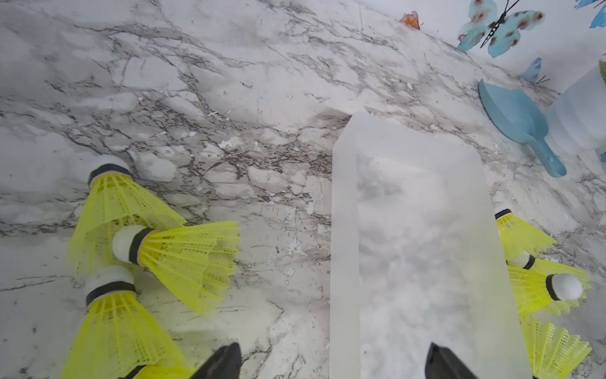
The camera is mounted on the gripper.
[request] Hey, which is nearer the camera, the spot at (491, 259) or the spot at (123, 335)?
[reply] the spot at (123, 335)
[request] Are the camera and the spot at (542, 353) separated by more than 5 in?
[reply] yes
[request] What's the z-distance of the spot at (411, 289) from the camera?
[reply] approximately 10.2 in
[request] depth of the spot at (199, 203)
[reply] approximately 9.4 in
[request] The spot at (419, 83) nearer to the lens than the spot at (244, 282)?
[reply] no
